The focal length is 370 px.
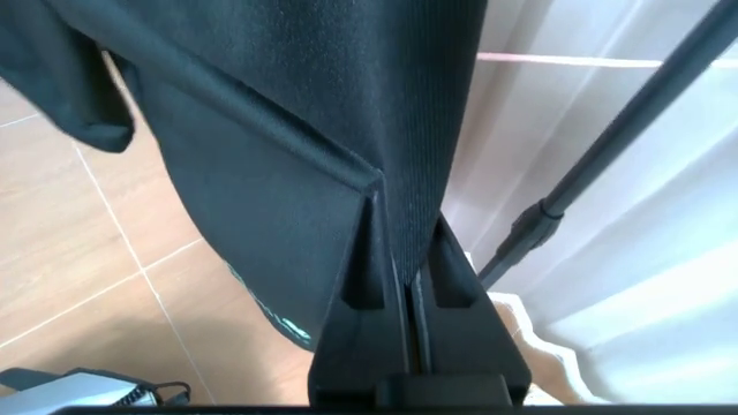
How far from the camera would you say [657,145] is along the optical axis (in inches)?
24.12

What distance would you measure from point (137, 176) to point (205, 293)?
489 millimetres

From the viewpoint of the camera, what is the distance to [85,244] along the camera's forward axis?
1.067 m

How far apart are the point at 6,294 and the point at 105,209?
1.055 ft

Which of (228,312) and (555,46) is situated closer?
(555,46)

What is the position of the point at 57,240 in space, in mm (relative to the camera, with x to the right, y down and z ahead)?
(-907, 95, 1054)

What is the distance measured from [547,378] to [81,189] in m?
1.562

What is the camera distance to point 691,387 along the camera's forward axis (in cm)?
81.9

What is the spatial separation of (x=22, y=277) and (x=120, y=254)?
23.5 cm

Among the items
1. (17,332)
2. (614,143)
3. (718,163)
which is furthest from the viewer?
(17,332)

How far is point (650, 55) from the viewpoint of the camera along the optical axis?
1.818ft

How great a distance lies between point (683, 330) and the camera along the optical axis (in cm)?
75.8

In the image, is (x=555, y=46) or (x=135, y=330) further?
(x=135, y=330)

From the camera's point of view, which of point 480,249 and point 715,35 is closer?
point 715,35

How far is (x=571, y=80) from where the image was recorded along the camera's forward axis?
0.670 metres

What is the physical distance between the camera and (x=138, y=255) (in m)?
1.090

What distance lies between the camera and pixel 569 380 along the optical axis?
108.8cm

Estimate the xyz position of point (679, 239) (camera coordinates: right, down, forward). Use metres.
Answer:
(0.573, 0.058, 0.666)

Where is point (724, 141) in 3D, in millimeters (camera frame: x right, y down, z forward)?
(533, -100, 541)

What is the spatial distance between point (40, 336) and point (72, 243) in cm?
26.5

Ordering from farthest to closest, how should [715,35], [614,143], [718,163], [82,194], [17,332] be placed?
1. [82,194]
2. [17,332]
3. [718,163]
4. [614,143]
5. [715,35]

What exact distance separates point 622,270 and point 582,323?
264 millimetres

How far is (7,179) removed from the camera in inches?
44.33
